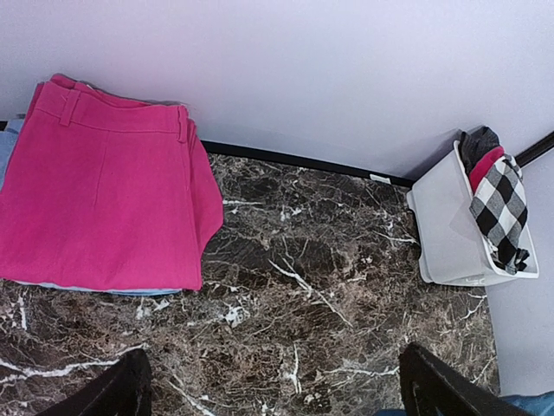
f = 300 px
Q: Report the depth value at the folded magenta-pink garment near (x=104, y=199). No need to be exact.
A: around 29 cm
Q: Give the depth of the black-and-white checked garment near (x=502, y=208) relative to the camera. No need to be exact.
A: around 40 cm
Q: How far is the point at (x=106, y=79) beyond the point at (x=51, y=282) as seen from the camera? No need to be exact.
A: around 9 cm
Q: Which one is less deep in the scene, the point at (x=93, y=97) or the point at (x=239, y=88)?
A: the point at (x=93, y=97)
